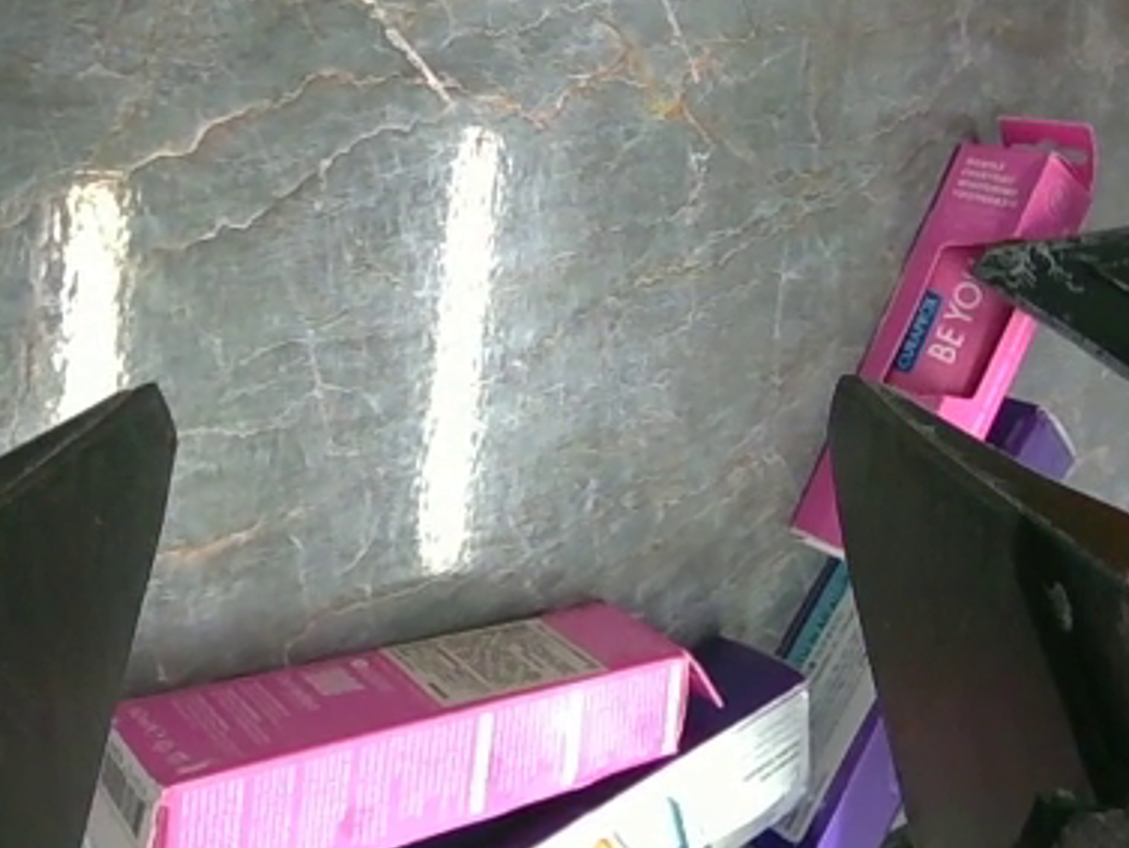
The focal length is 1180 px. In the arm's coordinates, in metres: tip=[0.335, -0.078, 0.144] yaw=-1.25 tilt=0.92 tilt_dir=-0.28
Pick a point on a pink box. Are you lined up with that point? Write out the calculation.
Pink box: pixel (259, 780)
Where the gripper would land if lowered vertically: (132, 273)
Gap right in the picture ≈ 0.010 m
Gap up in the picture ≈ -0.110 m
Picture right, in the arm's axes = (cos(yaw), sin(yaw)) = (cos(-1.25), sin(-1.25)) = (0.315, -0.949)
Picture up, in the arm's axes = (-sin(yaw), cos(yaw)) = (0.949, 0.315)
Move = gap right * picture right + gap up * picture up = 0.010 * (0.315, -0.949) + (-0.110) * (0.949, 0.315) = (-0.101, -0.044) m
Target = tip + move = (0.335, -0.078) + (-0.101, -0.044) = (0.234, -0.122) m
Length of the move = sqrt((-0.101)^2 + (-0.044)^2) = 0.110 m
Lined up (within 0.02 m)? 0.110 >= 0.02, so no
